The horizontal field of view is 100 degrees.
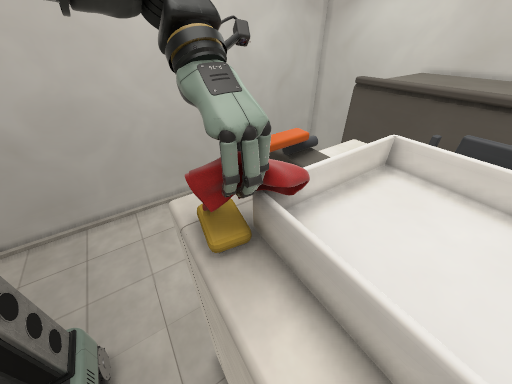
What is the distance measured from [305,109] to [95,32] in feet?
5.246

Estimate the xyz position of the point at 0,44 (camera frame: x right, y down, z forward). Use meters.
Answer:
(-1.093, -0.631, 0.918)

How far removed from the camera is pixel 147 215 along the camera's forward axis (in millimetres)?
1546

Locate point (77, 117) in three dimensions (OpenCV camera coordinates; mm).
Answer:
(-974, -406, 1171)

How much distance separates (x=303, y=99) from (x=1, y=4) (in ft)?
6.020

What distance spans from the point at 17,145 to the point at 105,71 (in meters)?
0.583

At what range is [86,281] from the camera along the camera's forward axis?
1129 mm

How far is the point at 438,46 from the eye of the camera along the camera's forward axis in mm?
1197

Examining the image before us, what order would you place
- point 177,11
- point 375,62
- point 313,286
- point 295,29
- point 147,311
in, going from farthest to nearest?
point 295,29 → point 375,62 → point 147,311 → point 313,286 → point 177,11

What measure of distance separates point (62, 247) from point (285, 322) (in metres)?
1.645

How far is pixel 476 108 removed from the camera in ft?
2.300

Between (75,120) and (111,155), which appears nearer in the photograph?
(75,120)

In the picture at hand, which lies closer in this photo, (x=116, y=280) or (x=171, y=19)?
(x=171, y=19)

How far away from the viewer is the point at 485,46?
1055 mm

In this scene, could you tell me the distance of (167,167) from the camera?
5.193 ft

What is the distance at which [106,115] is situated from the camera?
123.6 centimetres

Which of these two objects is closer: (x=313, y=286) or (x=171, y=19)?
(x=171, y=19)

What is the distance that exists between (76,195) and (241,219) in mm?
1510

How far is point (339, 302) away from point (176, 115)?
150.9 centimetres

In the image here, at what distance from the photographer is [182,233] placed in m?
0.348

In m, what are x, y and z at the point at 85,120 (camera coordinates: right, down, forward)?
(-0.950, -0.398, 1.195)

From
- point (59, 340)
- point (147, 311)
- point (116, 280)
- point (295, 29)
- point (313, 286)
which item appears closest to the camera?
point (313, 286)

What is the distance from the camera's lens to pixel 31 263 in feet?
4.019
